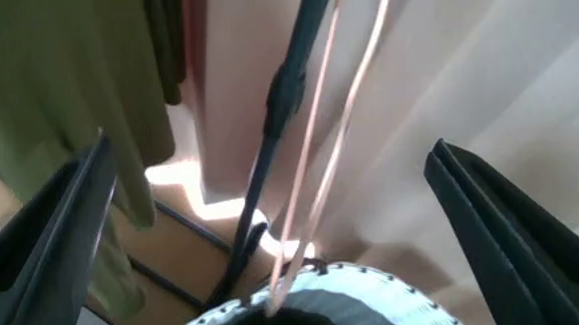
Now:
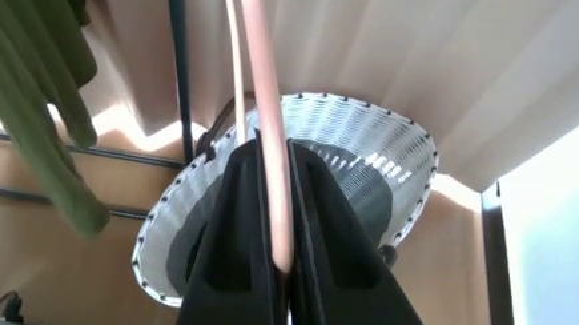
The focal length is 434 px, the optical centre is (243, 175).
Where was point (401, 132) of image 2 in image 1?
out of view
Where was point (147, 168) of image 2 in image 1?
[194, 238]
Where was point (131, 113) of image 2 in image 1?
[197, 177]
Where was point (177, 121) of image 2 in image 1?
[241, 200]
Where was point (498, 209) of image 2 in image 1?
out of view
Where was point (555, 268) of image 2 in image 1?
out of view
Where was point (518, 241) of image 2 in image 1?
out of view
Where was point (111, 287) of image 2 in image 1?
out of view
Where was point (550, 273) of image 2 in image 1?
out of view
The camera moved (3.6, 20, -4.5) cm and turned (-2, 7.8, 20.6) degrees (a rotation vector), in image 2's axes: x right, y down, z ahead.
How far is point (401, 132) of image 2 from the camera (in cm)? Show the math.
Match in image 1: out of view, so can't triangulate
Depth by eye ≈ 78.7 cm
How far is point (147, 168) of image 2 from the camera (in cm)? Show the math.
Match in image 1: (194, 238)
Lens distortion: small
With the camera's turn undone = (194, 238) rotated by (2, -7.8, -20.6) degrees = (158, 248)
Disparity in y = 248 - 168 = 80 px
Pixels from centre = 248 - 175 = 73 px
Depth = (focal length * move down - pixels from centre * move ahead) / disparity = (434 * 20 - 73 * (-4.5)) / 80 = (8680 - (-328.5)) / 80 = 9008.5 / 80 = 112.6 cm
